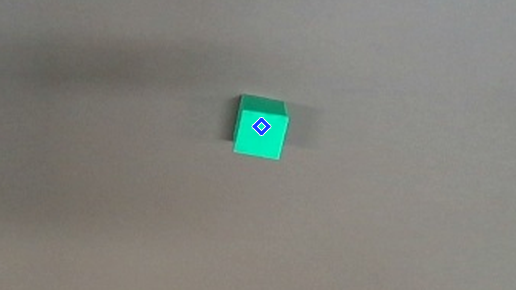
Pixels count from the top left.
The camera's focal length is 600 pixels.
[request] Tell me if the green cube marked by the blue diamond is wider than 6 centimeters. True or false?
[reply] False.
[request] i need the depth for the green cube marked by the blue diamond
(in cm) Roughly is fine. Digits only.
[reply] 45
